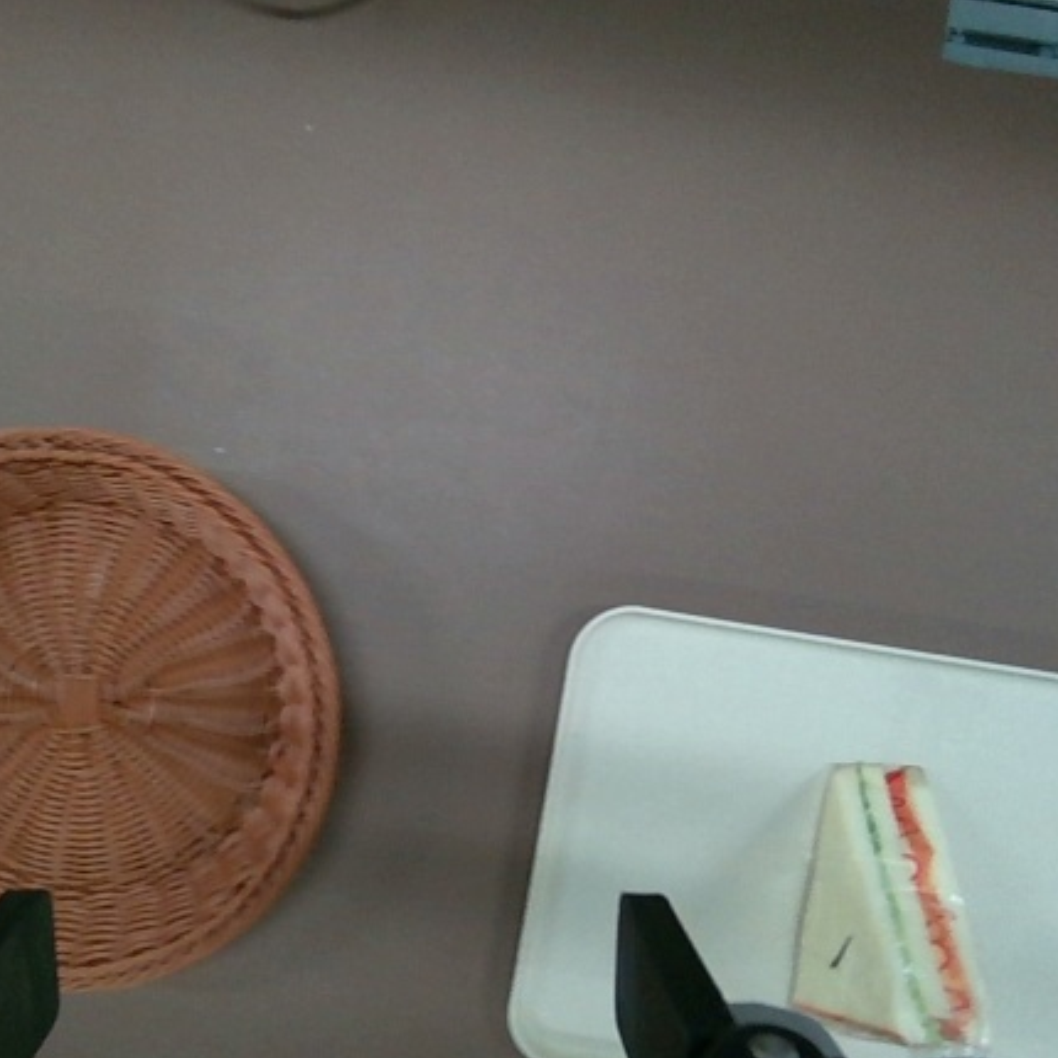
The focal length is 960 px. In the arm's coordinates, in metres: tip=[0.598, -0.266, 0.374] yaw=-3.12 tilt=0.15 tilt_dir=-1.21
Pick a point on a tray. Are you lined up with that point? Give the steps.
Tray: pixel (680, 808)
Where the gripper would land: (423, 674)
Error right in the image ≈ 0.142 m
Error up in the image ≈ -0.076 m
Image right, in the arm's axes = (cos(yaw), sin(yaw)) = (cos(-3.12), sin(-3.12)) = (-1.000, -0.022)
Image up, in the arm's axes = (-sin(yaw), cos(yaw)) = (0.022, -1.000)
Move = error right * image right + error up * image up = 0.142 * (-1.000, -0.022) + (-0.076) * (0.022, -1.000) = (-0.144, 0.073) m
Target = tip + move = (0.598, -0.266) + (-0.144, 0.073) = (0.454, -0.193) m
Length of the move = sqrt((-0.144)^2 + 0.073^2) = 0.161 m
Lined up (within 0.02 m)? 0.161 >= 0.02, so no
